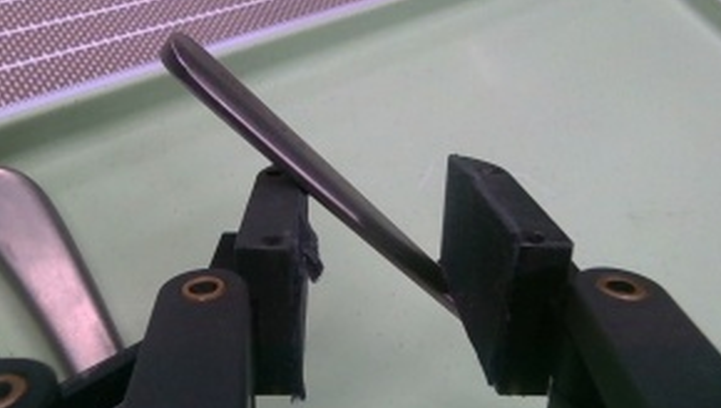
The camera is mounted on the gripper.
Is the point at 578,98 in excess of 4.5 inches from the lens?
A: Yes
B: No
A
Does the point at 443,153 or the point at 520,242 sit farther from the camera?
A: the point at 443,153
B: the point at 520,242
A
Of the two, the point at 195,302 and the point at 508,46, which is closest to the camera?
A: the point at 508,46
B: the point at 195,302
B
What distance separates the point at 592,98 from the point at 195,302?
A: 4.0 inches
B: 8.5 inches
B
Nearer to camera: the point at 592,98, or the point at 170,329?
A: the point at 170,329
B: the point at 592,98
A
Please compute the straight-line distance between the point at 170,329 and the point at 443,153.
A: 2.8 inches
B: 5.5 inches
B
